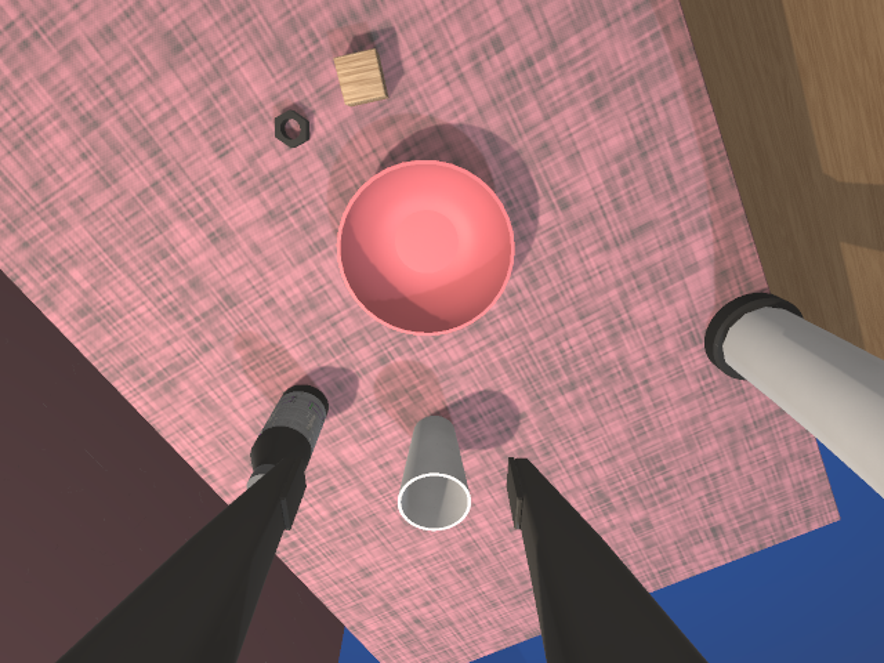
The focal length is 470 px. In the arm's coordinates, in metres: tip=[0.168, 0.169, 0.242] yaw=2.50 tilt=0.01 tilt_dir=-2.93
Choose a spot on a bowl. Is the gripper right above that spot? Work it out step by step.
Bowl: at (426, 247)
Where the gripper would land: (424, 249)
Offset right in the picture ≈ 0.002 m
Offset up in the picture ≈ 0.001 m
Picture right, in the arm's axes = (cos(yaw), sin(yaw)) = (cos(2.50), sin(2.50)) = (-0.801, 0.598)
Picture up, in the arm's axes = (-sin(yaw), cos(yaw)) = (-0.598, -0.801)
Move = offset right × picture right + offset up × picture up = 0.002 × (-0.801, 0.598) + 0.001 × (-0.598, -0.801) = (-0.002, 0.000) m
New position = tip + move = (0.168, 0.169) + (-0.002, 0.000) = (0.166, 0.169) m
Distance to move = √((-0.002)² + 0.000²) = 0.002 m
Lined up (within 0.02 m)? 0.002 < 0.02, so yes
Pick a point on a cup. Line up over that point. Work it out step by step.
Cup: at (434, 493)
Where the gripper would land: (424, 249)
Offset right in the picture ≈ 0.010 m
Offset up in the picture ≈ -0.235 m
Picture right, in the arm's axes = (cos(yaw), sin(yaw)) = (cos(2.50), sin(2.50)) = (-0.801, 0.598)
Picture up, in the arm's axes = (-sin(yaw), cos(yaw)) = (-0.598, -0.801)
Move = offset right × picture right + offset up × picture up = 0.010 × (-0.801, 0.598) + (-0.235) × (-0.598, -0.801) = (0.133, 0.194) m
New position = tip + move = (0.168, 0.169) + (0.133, 0.194) = (0.301, 0.363) m
Distance to move = √(0.133² + 0.194²) = 0.235 m
Lined up before moving (within 0.02 m)? 0.235 ≥ 0.02, so no
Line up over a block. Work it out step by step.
Block: at (361, 78)
Where the gripper would land: (424, 249)
Offset right in the picture ≈ -0.047 m
Offset up in the picture ≈ 0.140 m
Picture right, in the arm's axes = (cos(yaw), sin(yaw)) = (cos(2.50), sin(2.50)) = (-0.801, 0.598)
Picture up, in the arm's axes = (-sin(yaw), cos(yaw)) = (-0.598, -0.801)
Move = offset right × picture right + offset up × picture up = -0.047 × (-0.801, 0.598) + 0.140 × (-0.598, -0.801) = (-0.046, -0.140) m
New position = tip + move = (0.168, 0.169) + (-0.046, -0.140) = (0.122, 0.029) m
Distance to move = √((-0.046)² + (-0.140)²) = 0.147 m
Lined up before moving (within 0.02 m)? 0.147 ≥ 0.02, so no
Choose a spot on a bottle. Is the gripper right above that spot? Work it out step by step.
Bottle: at (289, 430)
Where the gripper would land: (424, 249)
Offset right in the picture ≈ -0.122 m
Offset up in the picture ≈ -0.147 m
Picture right, in the arm's axes = (cos(yaw), sin(yaw)) = (cos(2.50), sin(2.50)) = (-0.801, 0.598)
Picture up, in the arm's axes = (-sin(yaw), cos(yaw)) = (-0.598, -0.801)
Move = offset right × picture right + offset up × picture up = -0.122 × (-0.801, 0.598) + (-0.147) × (-0.598, -0.801) = (0.186, 0.045) m
New position = tip + move = (0.168, 0.169) + (0.186, 0.045) = (0.354, 0.214) m
Distance to move = √(0.186² + 0.045²) = 0.191 m
Lined up (within 0.02 m)? 0.191 ≥ 0.02, so no
